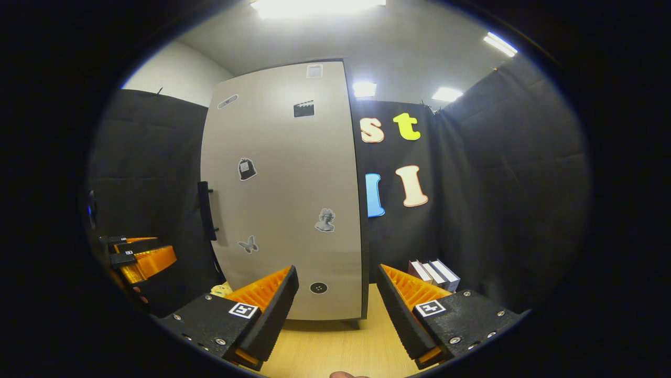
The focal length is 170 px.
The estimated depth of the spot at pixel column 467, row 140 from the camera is 0.82 m.
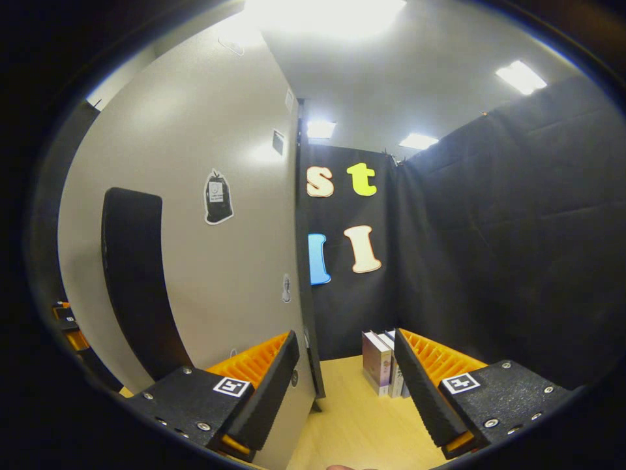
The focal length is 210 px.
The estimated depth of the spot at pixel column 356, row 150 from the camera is 1.52 m.
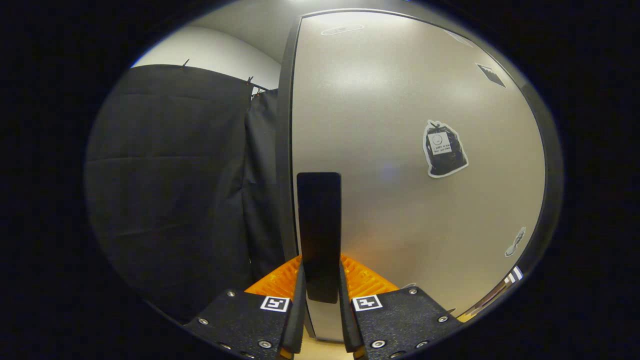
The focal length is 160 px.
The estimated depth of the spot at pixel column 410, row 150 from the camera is 0.13 m.
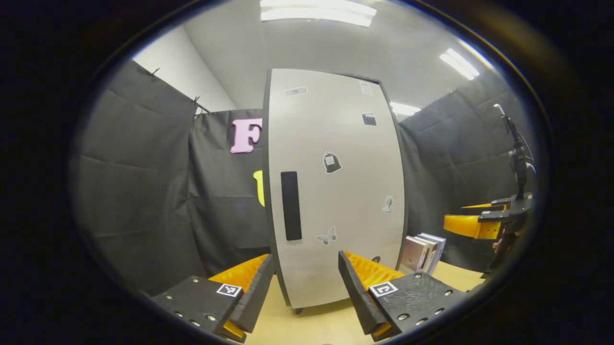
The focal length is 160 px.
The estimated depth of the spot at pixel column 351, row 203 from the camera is 0.35 m.
